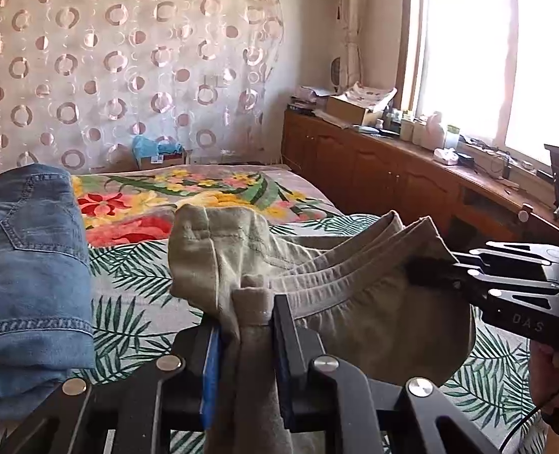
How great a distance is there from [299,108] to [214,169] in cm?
106.1

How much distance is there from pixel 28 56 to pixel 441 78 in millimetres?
2680

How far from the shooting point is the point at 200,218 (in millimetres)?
124

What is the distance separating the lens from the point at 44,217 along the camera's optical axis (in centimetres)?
25.9

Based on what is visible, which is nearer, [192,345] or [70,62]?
[192,345]

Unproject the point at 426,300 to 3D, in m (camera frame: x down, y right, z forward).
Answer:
(0.042, 0.086, 0.164)

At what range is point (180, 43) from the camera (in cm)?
173.4

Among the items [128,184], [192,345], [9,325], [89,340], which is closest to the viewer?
[192,345]

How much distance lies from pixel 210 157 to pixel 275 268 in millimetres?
2209

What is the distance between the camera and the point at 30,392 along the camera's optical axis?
0.155 m

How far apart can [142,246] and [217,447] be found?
1.177 ft

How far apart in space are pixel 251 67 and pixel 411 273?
88.58 inches

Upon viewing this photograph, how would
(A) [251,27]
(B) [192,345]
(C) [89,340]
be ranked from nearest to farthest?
(B) [192,345] < (C) [89,340] < (A) [251,27]

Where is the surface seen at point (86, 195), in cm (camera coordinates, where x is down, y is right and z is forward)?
(-12.5, -75.1, 105.4)

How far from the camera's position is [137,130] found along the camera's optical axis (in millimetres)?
1874

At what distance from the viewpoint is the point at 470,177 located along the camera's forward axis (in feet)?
4.196

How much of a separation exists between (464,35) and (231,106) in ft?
5.703

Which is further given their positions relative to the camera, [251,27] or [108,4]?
[251,27]

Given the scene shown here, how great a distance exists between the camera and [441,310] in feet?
0.524

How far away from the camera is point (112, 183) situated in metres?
1.203

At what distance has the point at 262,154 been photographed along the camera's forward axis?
243.6 cm

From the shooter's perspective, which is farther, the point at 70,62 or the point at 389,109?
the point at 389,109

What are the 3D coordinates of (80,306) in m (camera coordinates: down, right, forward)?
(0.067, -0.166, 0.217)
